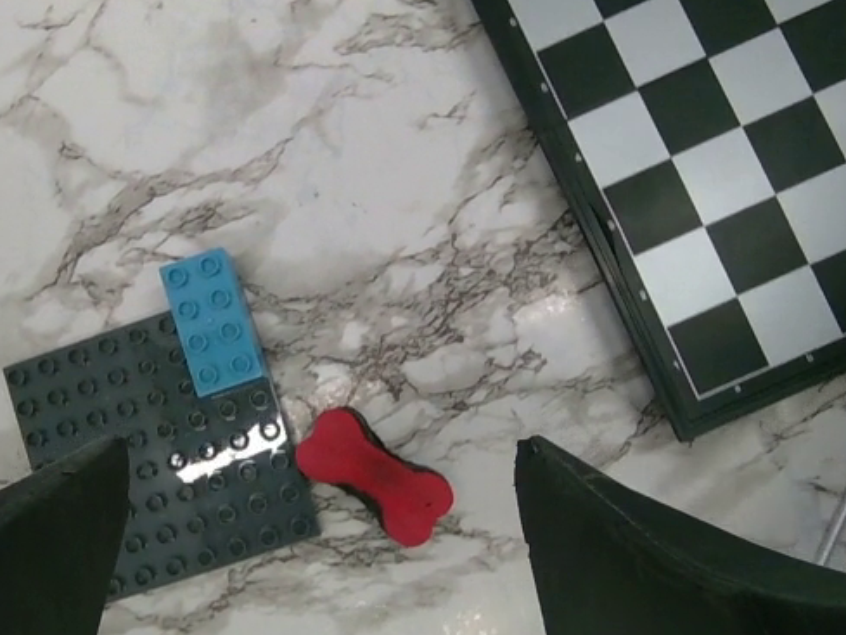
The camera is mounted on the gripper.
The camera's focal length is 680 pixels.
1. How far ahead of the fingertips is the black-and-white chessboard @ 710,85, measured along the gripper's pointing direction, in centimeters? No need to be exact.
22 cm.
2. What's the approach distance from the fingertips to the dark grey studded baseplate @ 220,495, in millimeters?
82 mm.
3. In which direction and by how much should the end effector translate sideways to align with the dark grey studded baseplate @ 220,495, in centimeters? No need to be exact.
Left 6 cm.
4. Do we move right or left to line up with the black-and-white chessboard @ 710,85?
Right.
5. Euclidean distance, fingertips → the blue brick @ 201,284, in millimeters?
186 mm.
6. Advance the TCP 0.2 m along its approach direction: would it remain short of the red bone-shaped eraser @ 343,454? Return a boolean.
False
